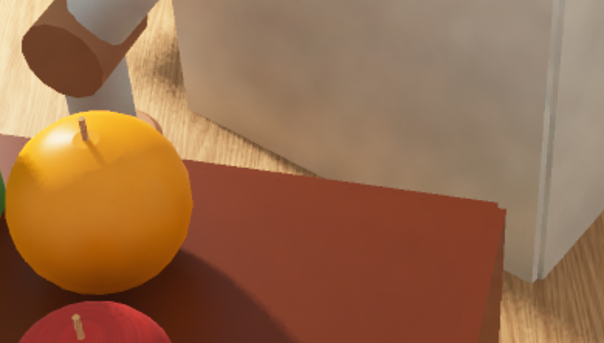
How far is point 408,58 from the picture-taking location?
31.34 inches

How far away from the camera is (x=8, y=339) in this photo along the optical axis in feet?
1.815

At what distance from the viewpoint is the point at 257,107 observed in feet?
3.021

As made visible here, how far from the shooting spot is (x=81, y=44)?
811 millimetres

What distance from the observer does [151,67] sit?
1.010 metres

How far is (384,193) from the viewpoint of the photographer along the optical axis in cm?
59.8
